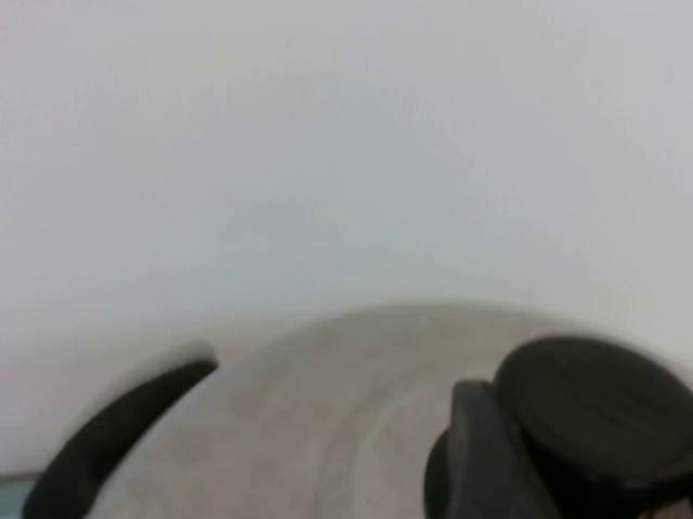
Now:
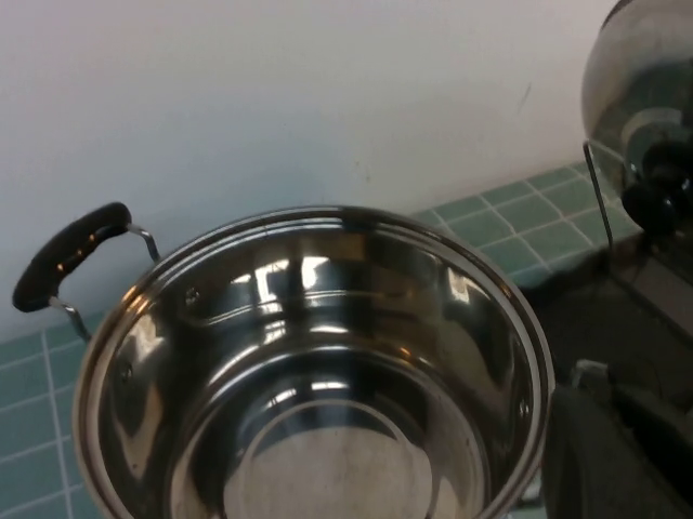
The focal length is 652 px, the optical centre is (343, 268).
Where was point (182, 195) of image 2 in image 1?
[262, 300]
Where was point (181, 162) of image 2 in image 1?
[270, 261]
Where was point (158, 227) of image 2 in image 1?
[223, 335]
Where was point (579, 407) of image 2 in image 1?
on the gripper
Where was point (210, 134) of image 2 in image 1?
[315, 232]
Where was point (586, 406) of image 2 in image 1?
on the gripper
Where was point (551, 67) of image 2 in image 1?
out of view
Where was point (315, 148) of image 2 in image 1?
[440, 266]
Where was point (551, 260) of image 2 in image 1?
out of view
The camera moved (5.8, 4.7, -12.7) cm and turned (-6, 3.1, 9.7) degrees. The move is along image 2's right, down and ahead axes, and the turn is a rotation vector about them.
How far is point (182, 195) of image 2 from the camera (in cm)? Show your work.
Same point in image 1: (262, 300)
Lens distortion: small
With the camera's turn undone = (262, 300) rotated by (6, -3.1, -9.7) degrees = (227, 248)
Disparity in y = 248 - 195 = 53 px
Pixels from centre = 248 - 268 = -20 px
Depth = (focal length * move down - pixels from centre * move ahead) / disparity = (652 * 4.7 - (-20) * (-12.7)) / 53 = (3064.4 - 254) / 53 = 2810.4 / 53 = 53.0 cm
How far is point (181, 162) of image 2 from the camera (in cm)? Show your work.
Same point in image 1: (270, 261)
Lens distortion: small
With the camera's turn undone = (270, 261) rotated by (6, -3.1, -9.7) degrees = (228, 208)
Disparity in x = 228 - 181 = 47 px
Pixels from centre = 228 - 343 = -115 px
Depth = (focal length * move right - pixels from centre * move ahead) / disparity = (652 * 5.8 - (-115) * (-12.7)) / 47 = (3781.6 - 1460.5) / 47 = 2321.1 / 47 = 49.4 cm
